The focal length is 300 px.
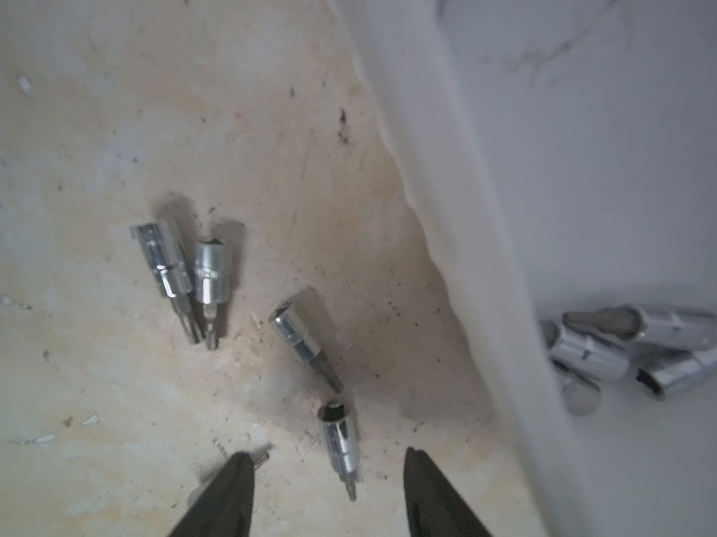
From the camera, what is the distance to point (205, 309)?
3.70 inches

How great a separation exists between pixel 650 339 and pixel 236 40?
0.480 feet

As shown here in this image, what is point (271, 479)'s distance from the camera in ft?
0.37

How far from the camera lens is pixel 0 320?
9.4 cm

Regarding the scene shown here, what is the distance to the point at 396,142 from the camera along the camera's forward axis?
3.55 inches

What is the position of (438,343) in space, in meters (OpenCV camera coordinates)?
(0.027, 0.024, 0.105)

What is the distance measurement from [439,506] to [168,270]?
0.10 metres

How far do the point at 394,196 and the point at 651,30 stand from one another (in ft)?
0.25

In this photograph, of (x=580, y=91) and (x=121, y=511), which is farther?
(x=121, y=511)

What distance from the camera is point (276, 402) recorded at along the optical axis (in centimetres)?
10.6

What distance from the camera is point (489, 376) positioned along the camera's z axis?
0.11 meters

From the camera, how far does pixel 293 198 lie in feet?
0.30

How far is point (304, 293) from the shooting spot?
99mm

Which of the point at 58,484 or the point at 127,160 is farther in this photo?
the point at 58,484

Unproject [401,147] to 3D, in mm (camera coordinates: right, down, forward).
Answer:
(12, -32, 90)

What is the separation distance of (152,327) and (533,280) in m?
0.13

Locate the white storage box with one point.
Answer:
(464, 232)
